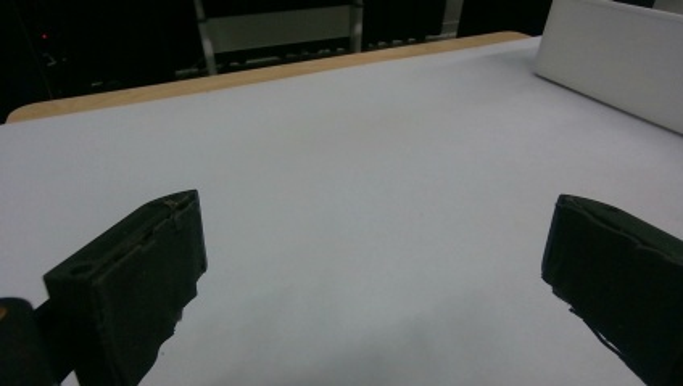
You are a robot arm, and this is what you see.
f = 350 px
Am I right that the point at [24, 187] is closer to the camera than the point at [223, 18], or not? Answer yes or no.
Yes.
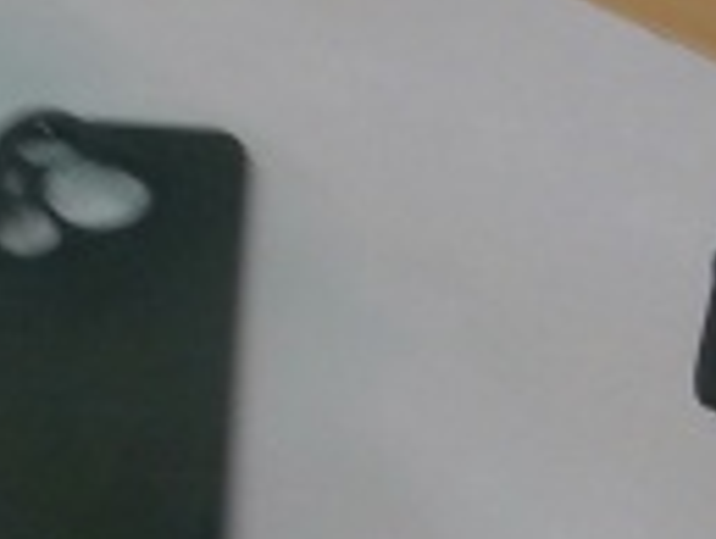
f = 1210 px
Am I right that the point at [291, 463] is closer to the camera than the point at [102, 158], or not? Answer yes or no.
Yes.
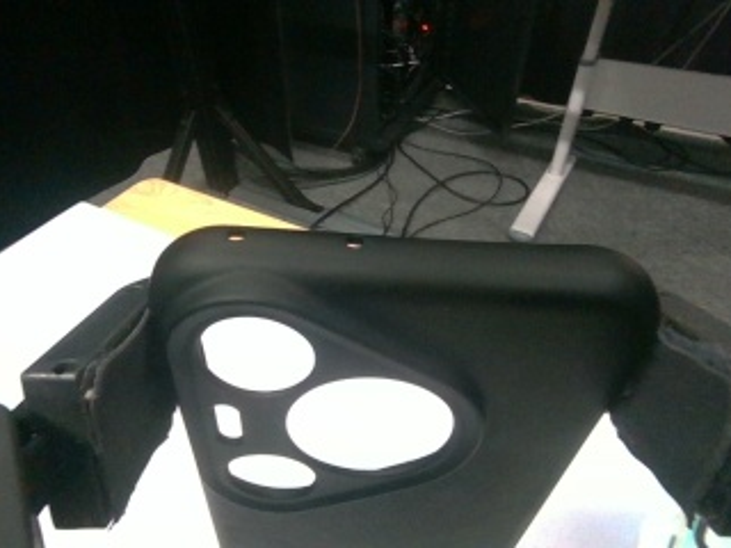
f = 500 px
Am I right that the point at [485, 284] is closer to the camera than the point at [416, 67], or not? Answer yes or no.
Yes.
